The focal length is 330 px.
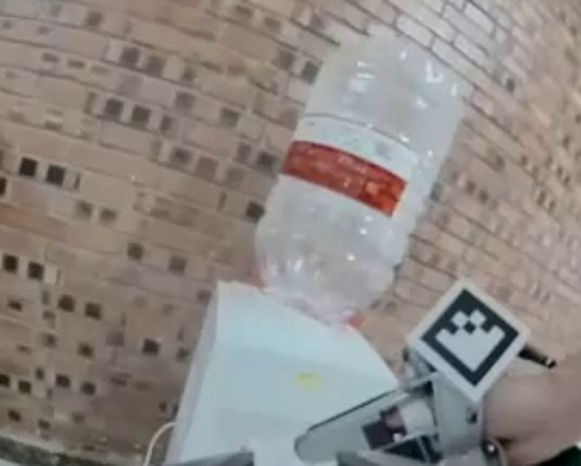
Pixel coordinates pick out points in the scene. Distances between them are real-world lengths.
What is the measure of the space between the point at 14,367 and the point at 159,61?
0.88 m

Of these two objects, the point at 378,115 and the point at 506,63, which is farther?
the point at 506,63

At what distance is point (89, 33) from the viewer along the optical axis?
0.64 m

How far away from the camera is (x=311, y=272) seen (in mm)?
479

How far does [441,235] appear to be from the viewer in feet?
3.04

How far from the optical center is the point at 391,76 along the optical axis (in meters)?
0.44

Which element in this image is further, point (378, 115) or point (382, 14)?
point (382, 14)

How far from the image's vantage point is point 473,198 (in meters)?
0.93

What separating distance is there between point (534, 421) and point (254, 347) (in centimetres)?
32.3

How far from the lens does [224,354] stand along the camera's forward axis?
40.1 centimetres

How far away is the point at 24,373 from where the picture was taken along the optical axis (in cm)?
70.2

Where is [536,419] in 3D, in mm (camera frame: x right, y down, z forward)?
(167, 116, 165)

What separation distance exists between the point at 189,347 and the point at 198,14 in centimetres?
81.9

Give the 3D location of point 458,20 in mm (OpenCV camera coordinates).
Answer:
(470, -624, 833)

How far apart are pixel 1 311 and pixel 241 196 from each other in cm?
70.4

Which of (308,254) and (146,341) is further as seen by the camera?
(146,341)

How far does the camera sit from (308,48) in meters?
0.76
